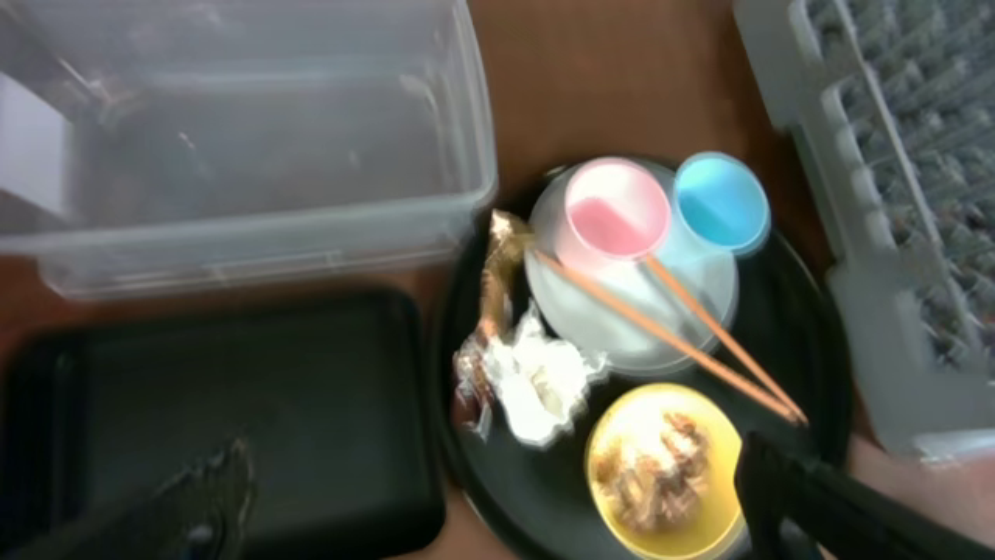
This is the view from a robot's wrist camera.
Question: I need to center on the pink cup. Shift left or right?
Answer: Right

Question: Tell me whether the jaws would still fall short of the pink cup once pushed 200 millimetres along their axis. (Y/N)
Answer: Y

